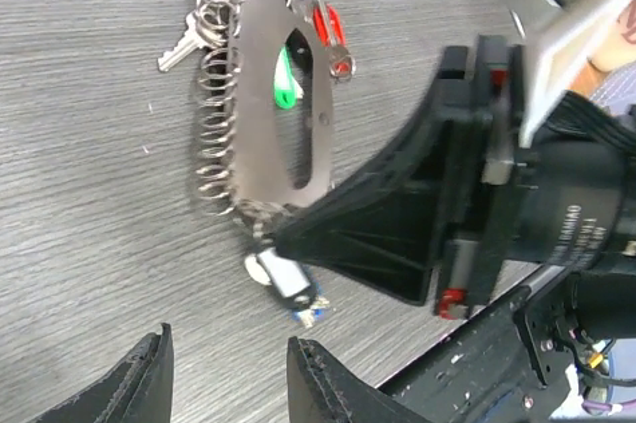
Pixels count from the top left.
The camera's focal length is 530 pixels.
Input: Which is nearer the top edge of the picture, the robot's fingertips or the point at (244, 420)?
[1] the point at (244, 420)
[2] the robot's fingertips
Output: [2] the robot's fingertips
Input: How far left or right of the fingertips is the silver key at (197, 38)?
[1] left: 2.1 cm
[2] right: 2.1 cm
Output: [1] left: 2.1 cm
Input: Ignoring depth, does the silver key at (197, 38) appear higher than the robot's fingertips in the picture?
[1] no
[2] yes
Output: [2] yes
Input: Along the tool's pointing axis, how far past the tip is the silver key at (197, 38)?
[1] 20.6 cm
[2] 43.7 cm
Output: [1] 20.6 cm
